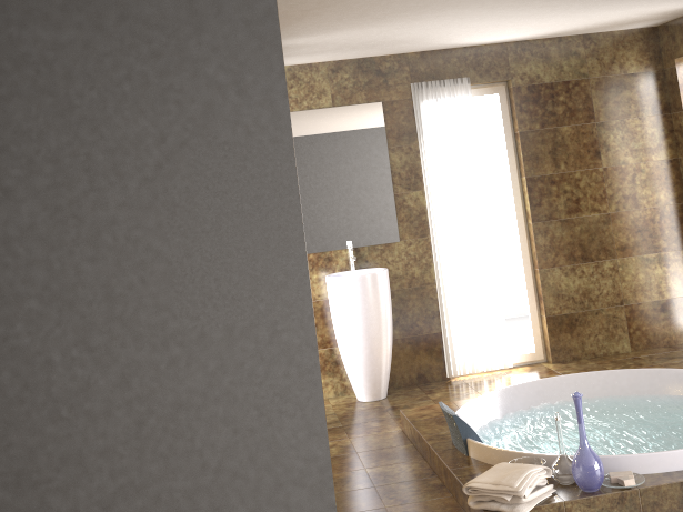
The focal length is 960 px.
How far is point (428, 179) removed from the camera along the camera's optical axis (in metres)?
7.36

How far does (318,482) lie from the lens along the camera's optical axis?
3.54m

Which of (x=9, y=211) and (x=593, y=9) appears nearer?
(x=9, y=211)

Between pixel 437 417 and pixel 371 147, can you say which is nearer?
pixel 437 417

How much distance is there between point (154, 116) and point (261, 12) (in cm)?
54

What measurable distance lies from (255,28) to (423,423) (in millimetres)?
3110

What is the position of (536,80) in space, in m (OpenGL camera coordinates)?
(1.55, 1.37, -7.47)

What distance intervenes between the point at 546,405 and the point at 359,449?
1156 millimetres

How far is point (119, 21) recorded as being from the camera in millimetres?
3352

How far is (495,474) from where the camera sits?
14.6 ft

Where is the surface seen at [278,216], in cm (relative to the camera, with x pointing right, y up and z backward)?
(-23, 15, -346)

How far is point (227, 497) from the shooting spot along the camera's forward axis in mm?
3502

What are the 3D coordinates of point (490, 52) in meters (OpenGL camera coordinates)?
(1.17, 1.59, -7.41)

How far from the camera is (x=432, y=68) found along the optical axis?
24.1 ft

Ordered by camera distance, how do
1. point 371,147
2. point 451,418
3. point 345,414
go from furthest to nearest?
1. point 371,147
2. point 345,414
3. point 451,418

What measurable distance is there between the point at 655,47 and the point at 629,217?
4.54 ft

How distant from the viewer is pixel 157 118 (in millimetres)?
3391

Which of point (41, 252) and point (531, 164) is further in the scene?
point (531, 164)

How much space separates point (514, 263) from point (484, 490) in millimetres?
6072

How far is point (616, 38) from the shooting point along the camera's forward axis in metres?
7.53

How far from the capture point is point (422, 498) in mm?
4963

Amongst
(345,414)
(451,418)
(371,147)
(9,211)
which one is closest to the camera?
(9,211)

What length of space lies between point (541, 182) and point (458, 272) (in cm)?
96
